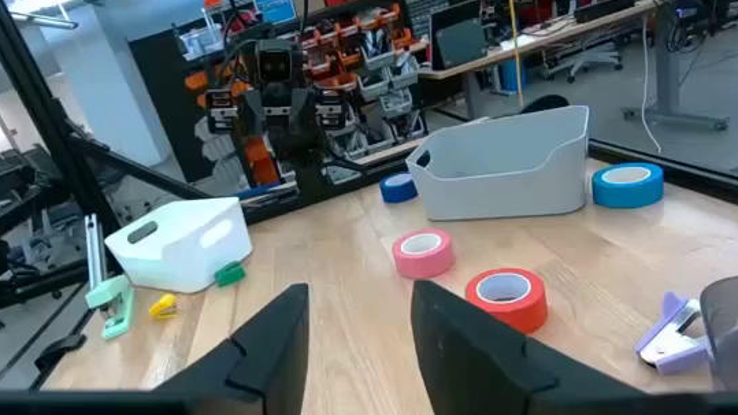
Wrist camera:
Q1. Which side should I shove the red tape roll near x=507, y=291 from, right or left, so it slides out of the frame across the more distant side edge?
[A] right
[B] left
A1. [A]

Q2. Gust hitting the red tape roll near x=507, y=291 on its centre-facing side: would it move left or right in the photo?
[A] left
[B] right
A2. [B]

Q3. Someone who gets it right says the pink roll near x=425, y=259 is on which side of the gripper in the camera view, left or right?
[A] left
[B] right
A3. [B]

